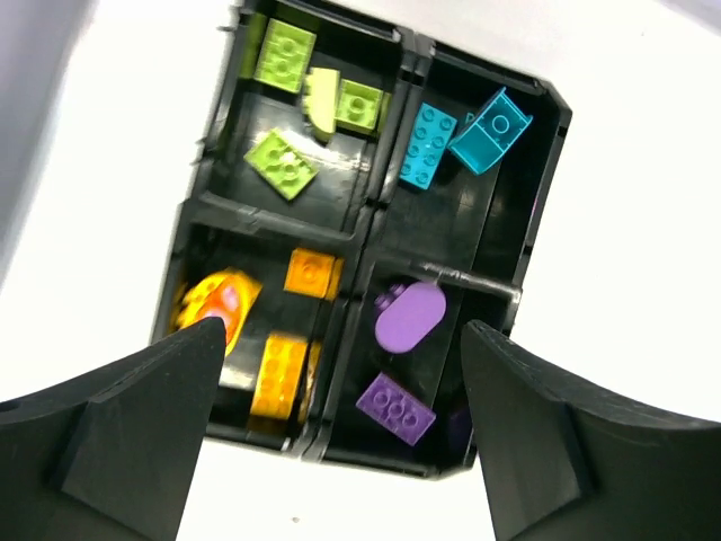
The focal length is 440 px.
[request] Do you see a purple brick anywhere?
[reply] yes
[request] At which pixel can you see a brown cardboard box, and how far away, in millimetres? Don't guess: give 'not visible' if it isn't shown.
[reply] not visible
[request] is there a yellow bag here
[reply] no
